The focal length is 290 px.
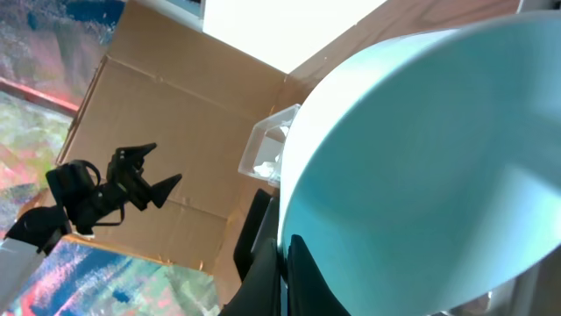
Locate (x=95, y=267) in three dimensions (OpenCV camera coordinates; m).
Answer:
(-0.630, 0.384, 0.975)

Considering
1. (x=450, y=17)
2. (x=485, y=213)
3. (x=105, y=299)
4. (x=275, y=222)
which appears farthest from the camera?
(x=105, y=299)

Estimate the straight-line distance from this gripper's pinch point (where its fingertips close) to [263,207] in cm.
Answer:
63.6

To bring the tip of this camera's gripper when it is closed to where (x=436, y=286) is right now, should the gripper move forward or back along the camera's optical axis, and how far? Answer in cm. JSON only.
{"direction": "forward", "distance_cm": 4.3}

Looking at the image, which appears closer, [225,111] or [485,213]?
[485,213]

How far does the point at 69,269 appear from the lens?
954 millimetres

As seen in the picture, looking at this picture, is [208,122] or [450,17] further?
[208,122]

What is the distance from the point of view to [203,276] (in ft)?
3.535

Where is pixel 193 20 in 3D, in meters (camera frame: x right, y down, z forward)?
(-0.299, -0.480, 1.000)

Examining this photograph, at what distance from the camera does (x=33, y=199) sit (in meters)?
0.906

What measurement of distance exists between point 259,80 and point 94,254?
0.857 metres

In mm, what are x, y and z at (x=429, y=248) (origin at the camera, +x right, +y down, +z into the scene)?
(78, 47, 144)

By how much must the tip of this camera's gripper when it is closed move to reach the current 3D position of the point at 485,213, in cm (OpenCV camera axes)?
(10.1, -0.7, 4.3)

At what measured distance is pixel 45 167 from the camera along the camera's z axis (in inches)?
35.81

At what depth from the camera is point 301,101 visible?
2.689 feet

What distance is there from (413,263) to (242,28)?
3.026 feet

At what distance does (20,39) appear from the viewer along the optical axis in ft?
2.886

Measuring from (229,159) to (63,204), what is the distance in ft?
1.974

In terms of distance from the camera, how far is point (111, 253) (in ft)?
3.240

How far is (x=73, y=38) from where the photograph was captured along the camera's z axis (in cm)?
91.7

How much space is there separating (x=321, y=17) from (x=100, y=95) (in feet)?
2.451

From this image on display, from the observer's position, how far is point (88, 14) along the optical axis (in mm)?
925

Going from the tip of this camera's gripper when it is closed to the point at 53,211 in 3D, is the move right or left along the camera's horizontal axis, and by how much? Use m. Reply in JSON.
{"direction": "left", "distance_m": 0.394}

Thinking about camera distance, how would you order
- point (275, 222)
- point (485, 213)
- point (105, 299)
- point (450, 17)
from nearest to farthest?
point (485, 213) < point (450, 17) < point (275, 222) < point (105, 299)

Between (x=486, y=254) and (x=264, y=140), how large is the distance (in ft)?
2.061

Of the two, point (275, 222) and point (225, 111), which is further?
point (225, 111)

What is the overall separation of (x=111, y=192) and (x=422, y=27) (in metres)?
0.594
